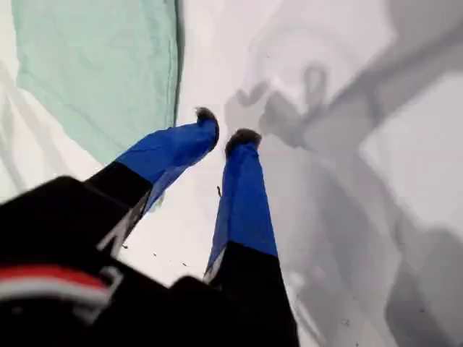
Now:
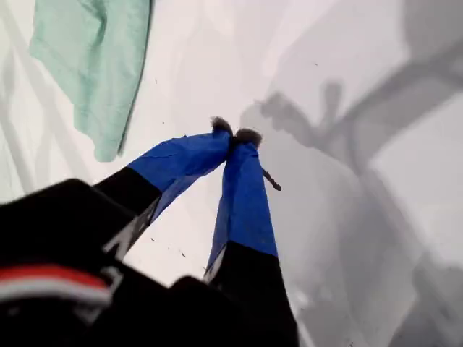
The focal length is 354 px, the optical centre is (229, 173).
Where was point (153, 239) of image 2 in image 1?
[155, 254]
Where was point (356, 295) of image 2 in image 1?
[342, 268]
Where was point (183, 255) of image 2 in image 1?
[184, 264]
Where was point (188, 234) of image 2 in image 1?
[184, 242]
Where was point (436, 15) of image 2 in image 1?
out of view
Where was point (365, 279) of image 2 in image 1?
[348, 250]
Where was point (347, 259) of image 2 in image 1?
[328, 233]
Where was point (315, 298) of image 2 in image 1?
[307, 280]
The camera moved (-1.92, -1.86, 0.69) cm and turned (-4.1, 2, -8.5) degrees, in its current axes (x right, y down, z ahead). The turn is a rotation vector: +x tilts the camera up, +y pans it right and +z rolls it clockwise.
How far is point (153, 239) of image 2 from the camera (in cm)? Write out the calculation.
Match in image 1: (155, 254)
Lens distortion: small
Without the rotation = (155, 254) rotated by (4.1, -2, 8.5) degrees = (134, 216)
Parallax in y = 216 - 239 = -23 px
Pixels from centre = 216 - 173 = 43 px
Depth = (focal length * move down - pixels from centre * move ahead) / parallax = (354 * (-1.86) - 43 * 0.69) / (-23) = (-658.44 - 29.67) / (-23) = -688.11 / (-23) = 29.9 cm
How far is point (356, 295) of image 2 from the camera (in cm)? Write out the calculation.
Match in image 1: (342, 268)
Lens distortion: small
Without the rotation = (342, 268) rotated by (4.1, -2, 8.5) degrees = (314, 255)
Parallax in x = 314 - 356 = -42 px
Pixels from centre = 314 - 229 = 85 px
Depth = (focal length * move right - pixels from centre * move ahead) / parallax = (354 * (-1.92) - 85 * 0.69) / (-42) = (-679.68 - 58.65) / (-42) = -738.33 / (-42) = 17.6 cm
